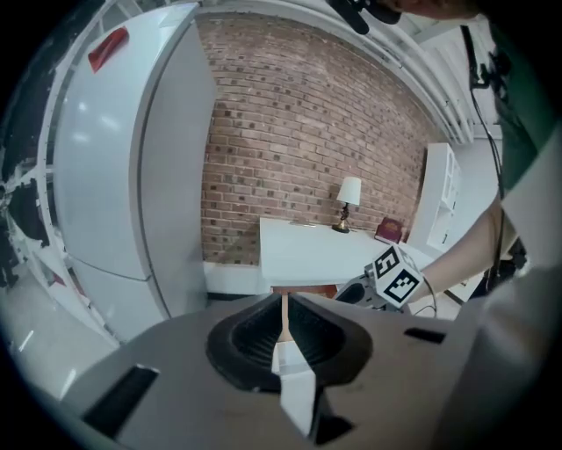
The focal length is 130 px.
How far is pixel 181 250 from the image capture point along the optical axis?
20.05 inches

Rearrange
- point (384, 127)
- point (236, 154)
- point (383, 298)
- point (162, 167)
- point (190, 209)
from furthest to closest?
point (384, 127)
point (236, 154)
point (190, 209)
point (162, 167)
point (383, 298)

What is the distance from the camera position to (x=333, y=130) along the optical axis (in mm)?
776

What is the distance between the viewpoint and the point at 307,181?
34.07 inches

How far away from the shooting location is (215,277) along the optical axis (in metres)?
0.92

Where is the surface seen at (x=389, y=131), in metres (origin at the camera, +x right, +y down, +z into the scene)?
(0.983, -0.842, 0.834)

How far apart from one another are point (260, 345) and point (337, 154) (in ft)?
3.46

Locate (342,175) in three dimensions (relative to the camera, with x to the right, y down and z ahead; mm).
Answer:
(458, -367, 893)

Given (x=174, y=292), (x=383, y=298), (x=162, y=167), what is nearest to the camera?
(x=383, y=298)

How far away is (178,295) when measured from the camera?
1.508 ft

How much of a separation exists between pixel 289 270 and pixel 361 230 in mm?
926

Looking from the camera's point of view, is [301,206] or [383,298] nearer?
[383,298]

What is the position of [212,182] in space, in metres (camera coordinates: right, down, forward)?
(-0.421, -0.266, 0.754)

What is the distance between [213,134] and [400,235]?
145.2 centimetres

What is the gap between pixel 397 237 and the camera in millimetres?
735

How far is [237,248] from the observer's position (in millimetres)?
922

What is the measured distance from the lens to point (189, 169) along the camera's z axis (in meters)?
0.50

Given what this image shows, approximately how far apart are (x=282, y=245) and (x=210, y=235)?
1.914 ft

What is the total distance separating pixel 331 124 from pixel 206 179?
920 mm

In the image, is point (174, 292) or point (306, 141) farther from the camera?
point (306, 141)

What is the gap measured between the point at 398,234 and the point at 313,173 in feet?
2.44

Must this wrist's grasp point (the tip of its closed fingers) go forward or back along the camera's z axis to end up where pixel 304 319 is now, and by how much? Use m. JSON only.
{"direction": "back", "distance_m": 0.030}

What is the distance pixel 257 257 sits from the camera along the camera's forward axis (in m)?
0.98

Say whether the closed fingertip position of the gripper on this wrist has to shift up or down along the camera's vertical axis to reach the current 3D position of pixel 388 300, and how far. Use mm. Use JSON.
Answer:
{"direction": "down", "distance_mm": 72}

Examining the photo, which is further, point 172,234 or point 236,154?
point 236,154

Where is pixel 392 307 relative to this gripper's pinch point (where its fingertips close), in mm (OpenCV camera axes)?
(186, 90, 56)

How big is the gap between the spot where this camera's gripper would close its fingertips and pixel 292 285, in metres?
0.34
